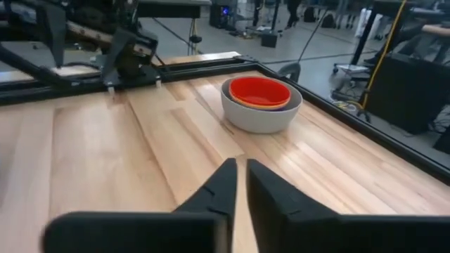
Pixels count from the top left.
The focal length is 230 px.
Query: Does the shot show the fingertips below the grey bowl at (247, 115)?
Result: Yes.
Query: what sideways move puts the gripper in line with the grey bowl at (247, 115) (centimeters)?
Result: 3.3 cm to the right, roughly.
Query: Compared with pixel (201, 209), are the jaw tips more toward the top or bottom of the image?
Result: The jaw tips are closer to the top edge than pixel (201, 209).
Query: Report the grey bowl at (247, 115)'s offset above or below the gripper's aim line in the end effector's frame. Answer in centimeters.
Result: Go 6.5 cm down.
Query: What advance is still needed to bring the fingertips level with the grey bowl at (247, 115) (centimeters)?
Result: 28.8 cm or so.
